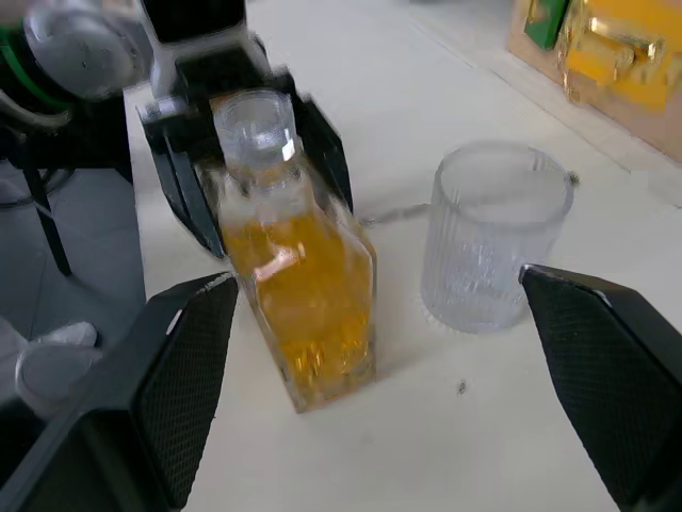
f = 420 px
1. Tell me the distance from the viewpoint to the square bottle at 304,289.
16.0 centimeters
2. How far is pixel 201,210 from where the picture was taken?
16.8 centimeters
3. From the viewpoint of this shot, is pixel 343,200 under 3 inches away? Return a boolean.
false
